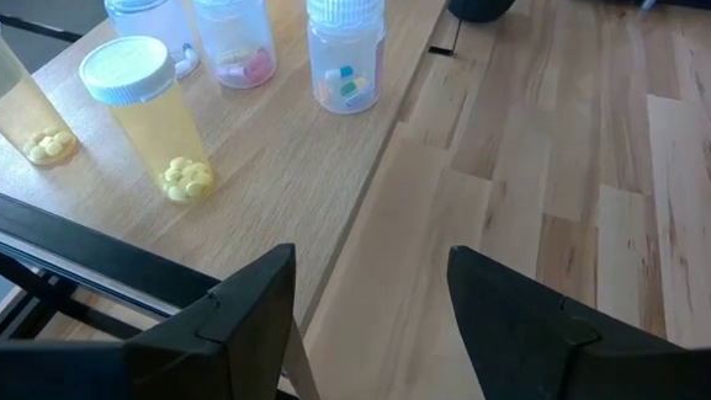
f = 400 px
(1) From this vantage point, how far off is the spot at (503, 53)? Roughly is fine.
Solution: 0.47 m.
(2) What's the depth of the spot at (231, 137) in this frame? Roughly is fine.
Solution: 0.18 m.
(3) farther from camera: the spot at (626, 217) than the spot at (62, 37)? True or false?
Solution: False.
(4) Give the depth of the spot at (466, 252) relative to the camera. Roughly is fine.
Solution: 0.10 m.
(5) Which one is deeper in the image, the spot at (162, 49) or the spot at (285, 106)?
Solution: The spot at (285, 106).
(6) Calculate the distance from the spot at (285, 106) to the spot at (626, 217). Roughly is fine.
Solution: 0.30 m.
(7) If I drew a straight line from the spot at (231, 137) to the spot at (162, 49), how long would it be? Roughly is fine.
Solution: 0.06 m.
